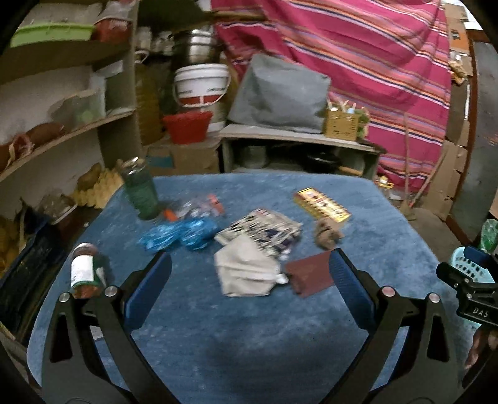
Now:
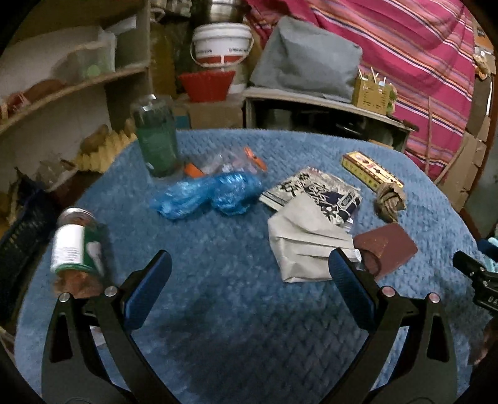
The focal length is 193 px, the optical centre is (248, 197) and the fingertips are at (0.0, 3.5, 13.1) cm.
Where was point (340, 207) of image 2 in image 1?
[274, 242]
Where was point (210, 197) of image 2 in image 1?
[179, 237]
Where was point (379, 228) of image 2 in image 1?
[311, 256]
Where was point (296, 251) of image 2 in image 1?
[233, 275]
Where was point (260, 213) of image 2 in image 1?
[216, 247]
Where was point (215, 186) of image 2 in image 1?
[183, 229]
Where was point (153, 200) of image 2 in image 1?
[140, 239]
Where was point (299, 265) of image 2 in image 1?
[233, 285]
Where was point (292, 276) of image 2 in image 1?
[230, 292]
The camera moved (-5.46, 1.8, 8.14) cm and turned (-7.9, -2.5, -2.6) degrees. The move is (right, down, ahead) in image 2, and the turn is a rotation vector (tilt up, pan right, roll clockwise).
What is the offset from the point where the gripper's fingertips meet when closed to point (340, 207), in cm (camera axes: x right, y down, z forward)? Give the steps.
Match in image 1: (274, 242)
Lens distortion: too large to triangulate
Depth: about 20.2 cm
Right of the camera: about 10.5 cm
Down from the camera: about 1.1 cm
Offset = (right, down, depth) - fingertips = (10.5, 1.1, 20.2) - (0.0, 3.5, 13.1) = (10.5, -2.4, 7.1) cm
Is that point where the fingertips would close? no
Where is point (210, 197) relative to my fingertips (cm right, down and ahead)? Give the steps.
Match in image 1: (179, 237)
Lens distortion: too large to triangulate
Depth: about 21.4 cm
Right of the camera = (x - centre x) * depth / focal length = (210 - 248) * 21.4 / 193 = -4.2 cm
Down from the camera = (y - centre y) * depth / focal length = (197 - 197) * 21.4 / 193 = 0.0 cm
Offset = (right, down, depth) - fingertips = (-4.2, 0.0, 21.4) - (0.0, 3.5, 13.1) = (-4.2, -3.5, 8.3) cm
Is that point where the fingertips would close? no
